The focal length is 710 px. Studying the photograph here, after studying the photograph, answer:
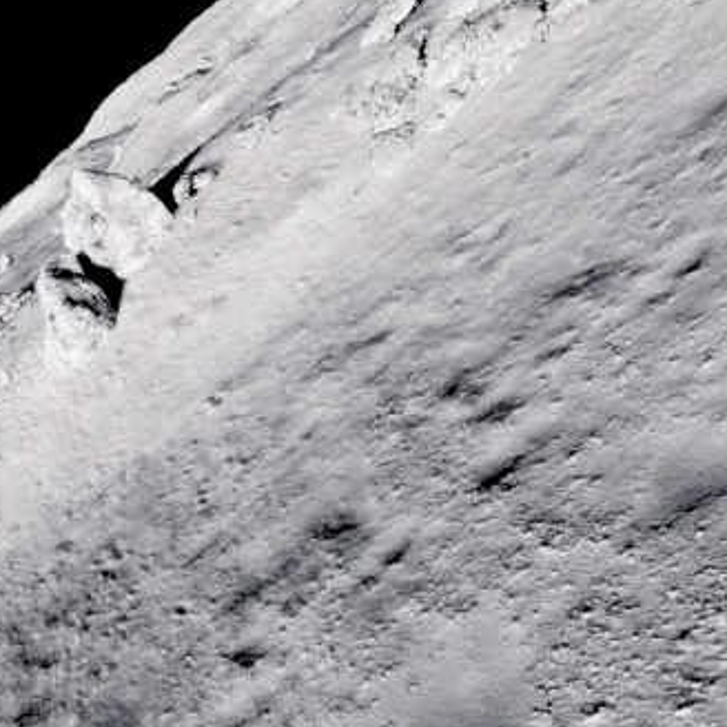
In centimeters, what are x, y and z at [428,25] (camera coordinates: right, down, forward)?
(148, -857, 2040)

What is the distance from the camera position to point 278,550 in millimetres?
9528

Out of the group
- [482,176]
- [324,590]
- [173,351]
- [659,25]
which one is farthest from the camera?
[173,351]

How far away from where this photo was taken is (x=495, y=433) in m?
8.12

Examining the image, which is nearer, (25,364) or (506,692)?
(506,692)

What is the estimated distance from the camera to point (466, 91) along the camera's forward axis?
16.8 m

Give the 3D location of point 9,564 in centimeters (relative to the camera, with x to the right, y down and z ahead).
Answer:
(-893, 504, 1632)

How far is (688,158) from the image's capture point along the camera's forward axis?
30.6 feet

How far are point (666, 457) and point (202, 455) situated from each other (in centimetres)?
968

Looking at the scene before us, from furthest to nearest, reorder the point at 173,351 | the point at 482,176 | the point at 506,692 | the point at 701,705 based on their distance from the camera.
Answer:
1. the point at 173,351
2. the point at 482,176
3. the point at 506,692
4. the point at 701,705

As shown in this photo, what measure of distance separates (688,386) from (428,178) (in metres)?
9.56

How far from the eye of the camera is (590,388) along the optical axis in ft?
24.9

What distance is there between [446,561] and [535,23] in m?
12.4

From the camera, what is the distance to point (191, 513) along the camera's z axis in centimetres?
1243

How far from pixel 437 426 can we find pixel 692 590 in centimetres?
432

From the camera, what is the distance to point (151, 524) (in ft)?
43.3

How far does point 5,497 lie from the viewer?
63.3 ft

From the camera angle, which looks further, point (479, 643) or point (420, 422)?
point (420, 422)

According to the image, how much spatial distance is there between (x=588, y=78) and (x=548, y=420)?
293 inches

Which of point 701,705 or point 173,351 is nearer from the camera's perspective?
point 701,705

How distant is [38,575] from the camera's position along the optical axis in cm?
1490

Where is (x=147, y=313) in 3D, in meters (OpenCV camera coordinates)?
(-6.51, -1.40, 20.83)

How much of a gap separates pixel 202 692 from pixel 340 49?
2050 centimetres
